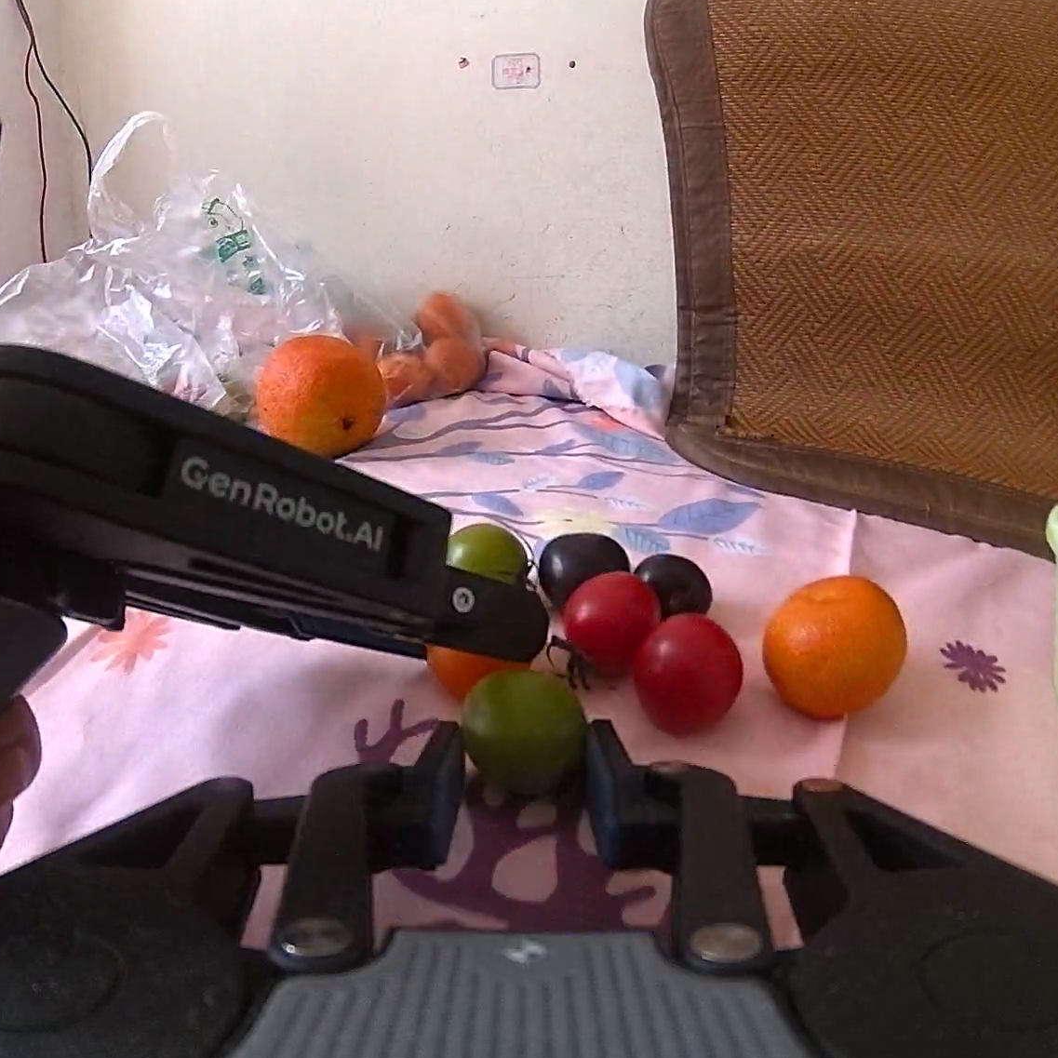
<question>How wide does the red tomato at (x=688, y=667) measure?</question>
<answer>A grasp on the red tomato at (x=688, y=667) requires a jaw opening of about 2.9 centimeters.</answer>
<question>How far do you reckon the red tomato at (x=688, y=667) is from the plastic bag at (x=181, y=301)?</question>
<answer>The segment joining the red tomato at (x=688, y=667) and the plastic bag at (x=181, y=301) has a length of 41.4 centimeters.</answer>
